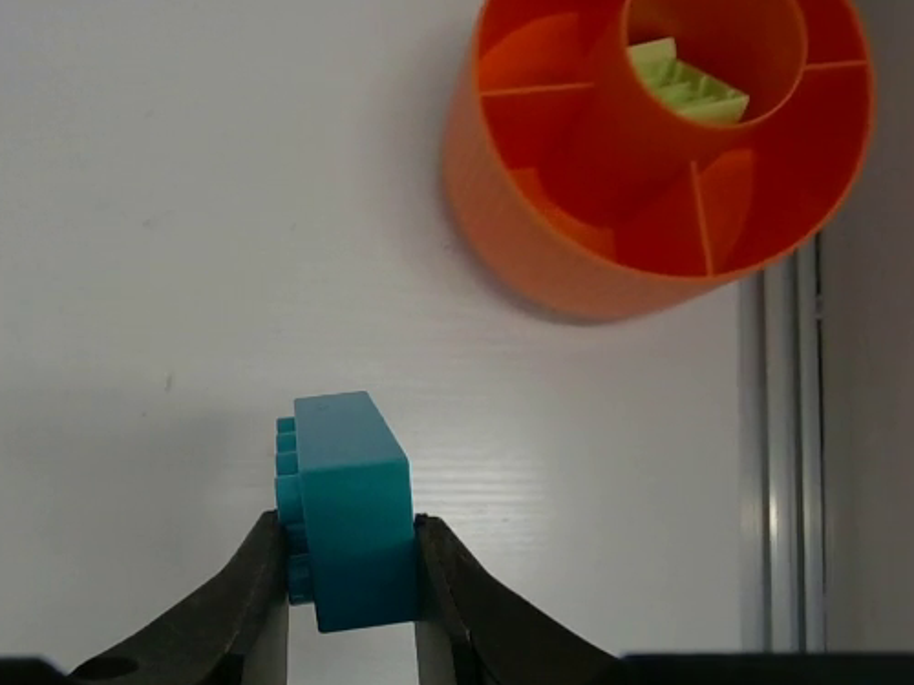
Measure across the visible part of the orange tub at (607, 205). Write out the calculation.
True span: about 15.5 cm
Opposite edges: (445, 148), (865, 148)
Span in the image = 865 - 445 = 420 px
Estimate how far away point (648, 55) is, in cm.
27.3
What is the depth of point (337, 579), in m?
0.130
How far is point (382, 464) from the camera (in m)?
0.125
